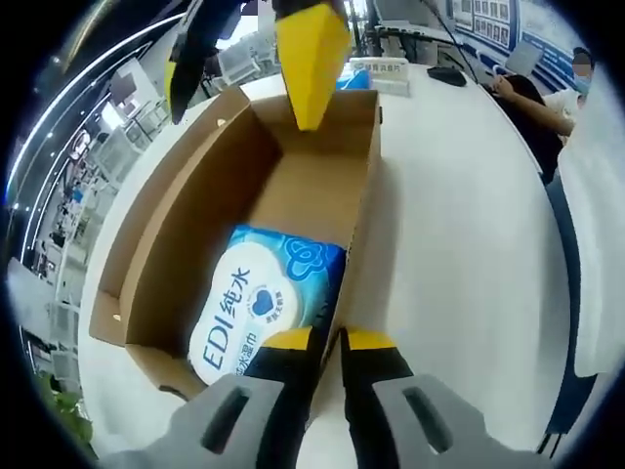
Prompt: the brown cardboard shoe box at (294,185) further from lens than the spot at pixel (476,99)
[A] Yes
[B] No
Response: B

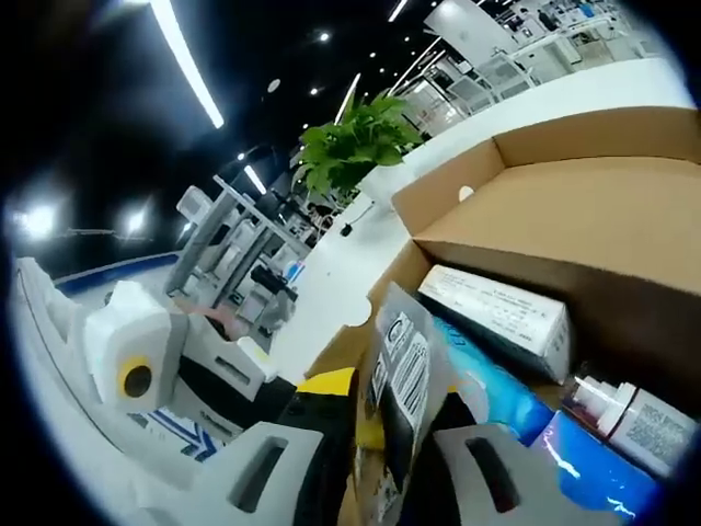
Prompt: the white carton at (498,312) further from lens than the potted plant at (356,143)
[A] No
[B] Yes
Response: A

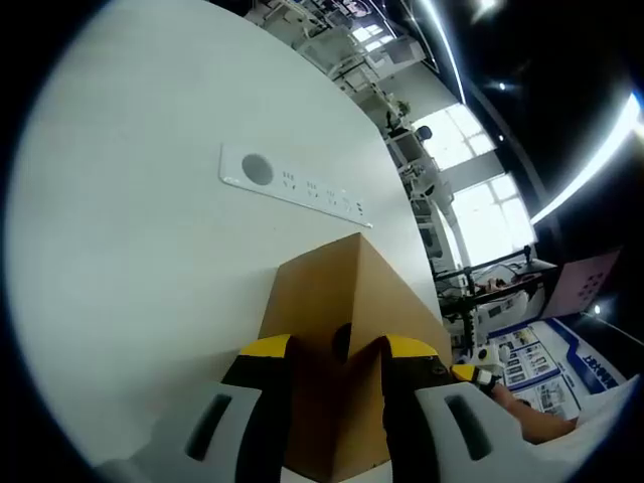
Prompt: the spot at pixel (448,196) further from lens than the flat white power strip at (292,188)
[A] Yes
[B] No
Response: A

